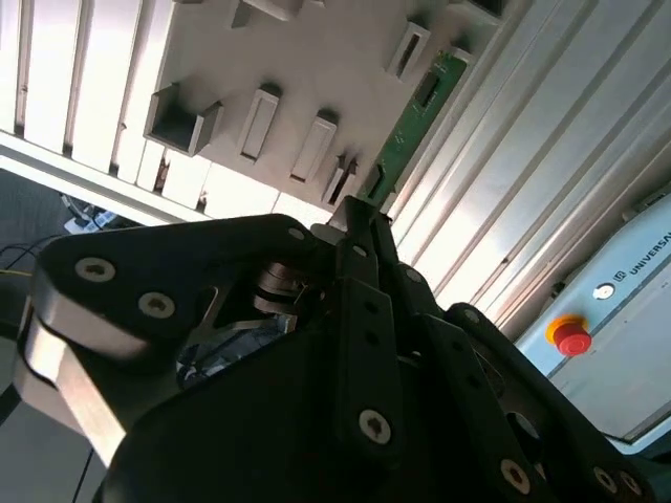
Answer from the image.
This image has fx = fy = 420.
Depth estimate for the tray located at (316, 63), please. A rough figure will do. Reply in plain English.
0.30 m from the camera.
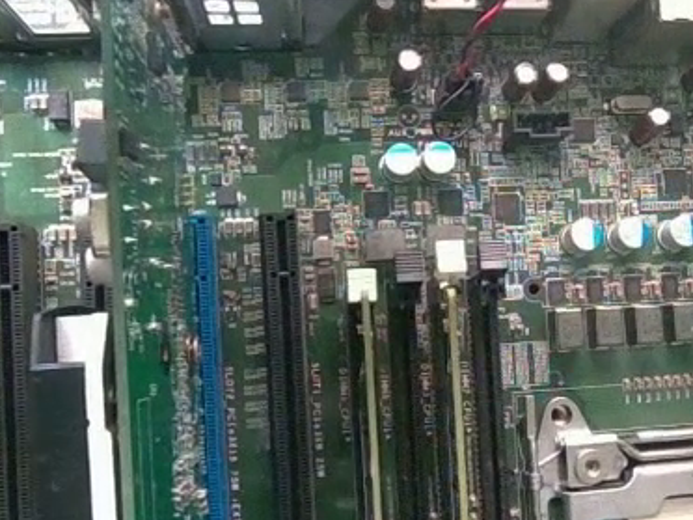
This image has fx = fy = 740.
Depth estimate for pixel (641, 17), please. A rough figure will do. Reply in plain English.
0.17 m from the camera.
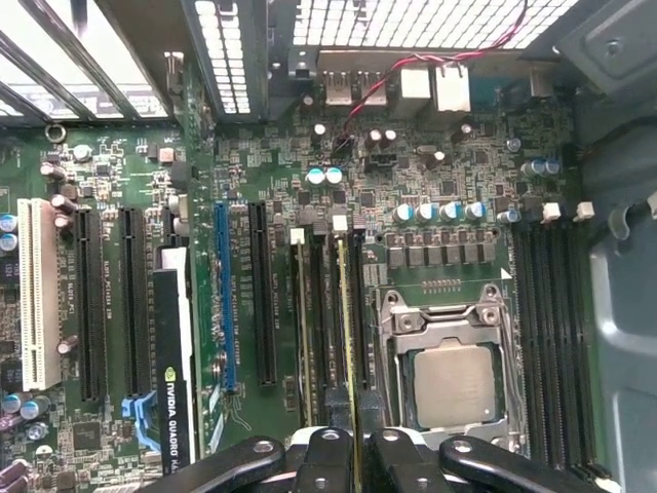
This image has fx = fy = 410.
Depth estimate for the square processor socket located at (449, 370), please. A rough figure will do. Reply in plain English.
0.21 m from the camera.
